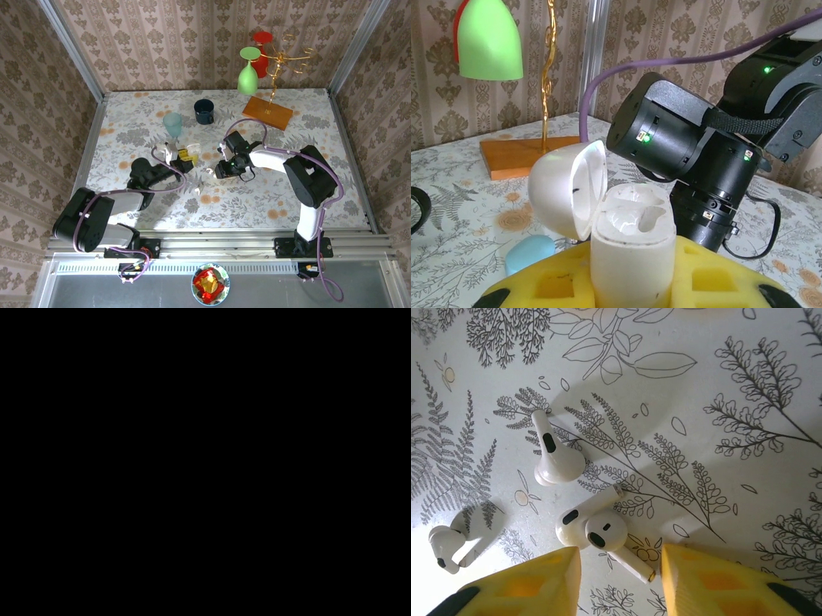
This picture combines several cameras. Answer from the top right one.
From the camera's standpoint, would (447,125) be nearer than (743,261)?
No

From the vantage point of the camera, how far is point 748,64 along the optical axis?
0.225m

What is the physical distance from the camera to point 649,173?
0.767 feet

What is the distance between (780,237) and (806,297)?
0.120 m

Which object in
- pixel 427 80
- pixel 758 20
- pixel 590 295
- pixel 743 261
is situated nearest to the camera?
pixel 590 295

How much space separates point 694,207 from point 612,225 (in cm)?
16.8

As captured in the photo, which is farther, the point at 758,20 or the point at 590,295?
the point at 758,20

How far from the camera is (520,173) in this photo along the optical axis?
1.595ft

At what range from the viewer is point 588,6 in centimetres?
78.8

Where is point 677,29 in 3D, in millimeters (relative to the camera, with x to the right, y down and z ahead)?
(161, -326, 719)

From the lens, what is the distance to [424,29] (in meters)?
0.476

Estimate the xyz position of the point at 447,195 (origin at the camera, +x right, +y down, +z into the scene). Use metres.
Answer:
(-0.245, 0.060, 0.414)

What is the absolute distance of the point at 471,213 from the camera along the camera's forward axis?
38.5 cm

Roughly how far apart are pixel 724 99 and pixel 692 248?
0.643 ft

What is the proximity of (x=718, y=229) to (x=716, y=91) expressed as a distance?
0.570m

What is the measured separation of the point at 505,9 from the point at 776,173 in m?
0.677

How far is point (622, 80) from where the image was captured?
84.4 centimetres

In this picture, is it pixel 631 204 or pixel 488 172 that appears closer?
pixel 631 204

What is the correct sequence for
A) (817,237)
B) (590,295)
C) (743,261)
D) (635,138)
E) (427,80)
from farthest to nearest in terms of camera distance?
(427,80) > (817,237) > (743,261) > (635,138) > (590,295)

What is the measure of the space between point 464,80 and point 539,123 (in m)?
0.213

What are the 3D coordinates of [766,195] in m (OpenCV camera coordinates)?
(0.314, 0.087, 0.570)

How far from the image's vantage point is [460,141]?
0.574m

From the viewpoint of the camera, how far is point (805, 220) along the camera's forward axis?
502mm
